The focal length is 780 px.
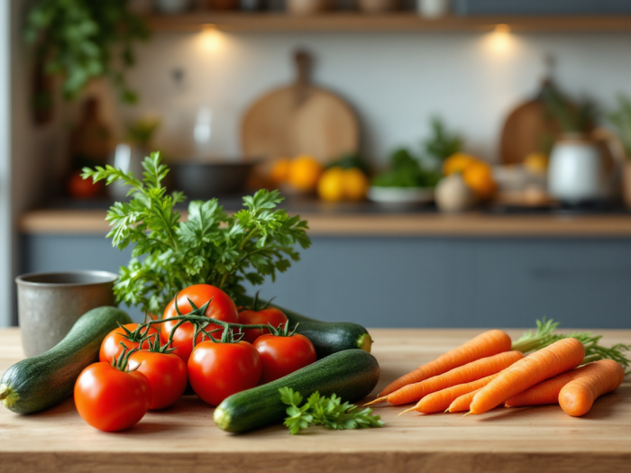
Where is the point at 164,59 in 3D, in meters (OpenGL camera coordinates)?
(-0.62, 0.73, -3.22)

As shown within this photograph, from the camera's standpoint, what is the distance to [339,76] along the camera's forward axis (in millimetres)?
3200

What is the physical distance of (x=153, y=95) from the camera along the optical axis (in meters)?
3.23

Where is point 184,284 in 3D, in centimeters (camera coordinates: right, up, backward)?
(-18, -7, -109)

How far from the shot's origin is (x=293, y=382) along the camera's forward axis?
894 mm

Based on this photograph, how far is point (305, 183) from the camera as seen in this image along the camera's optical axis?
295 centimetres

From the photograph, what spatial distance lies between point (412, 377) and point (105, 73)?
80.3 inches

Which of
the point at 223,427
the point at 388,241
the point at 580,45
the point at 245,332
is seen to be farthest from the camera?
the point at 580,45

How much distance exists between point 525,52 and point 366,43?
0.65 metres

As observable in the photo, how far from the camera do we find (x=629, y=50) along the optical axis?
311 centimetres

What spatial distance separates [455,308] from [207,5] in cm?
156

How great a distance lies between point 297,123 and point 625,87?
1.34 metres

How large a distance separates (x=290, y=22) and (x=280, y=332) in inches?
86.3

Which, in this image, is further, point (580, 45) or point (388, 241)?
point (580, 45)

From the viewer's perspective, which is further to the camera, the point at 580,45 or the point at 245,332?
the point at 580,45

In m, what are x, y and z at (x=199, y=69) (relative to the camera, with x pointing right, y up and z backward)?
(-0.48, 0.69, -3.22)

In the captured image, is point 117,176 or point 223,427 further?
point 117,176

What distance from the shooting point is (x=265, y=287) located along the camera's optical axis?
2.55m

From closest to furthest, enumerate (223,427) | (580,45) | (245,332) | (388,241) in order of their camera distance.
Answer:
(223,427), (245,332), (388,241), (580,45)

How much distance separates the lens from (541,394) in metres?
0.97

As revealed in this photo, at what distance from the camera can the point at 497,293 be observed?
2524 millimetres

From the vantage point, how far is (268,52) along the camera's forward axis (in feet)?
10.5

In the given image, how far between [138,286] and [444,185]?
1.73m
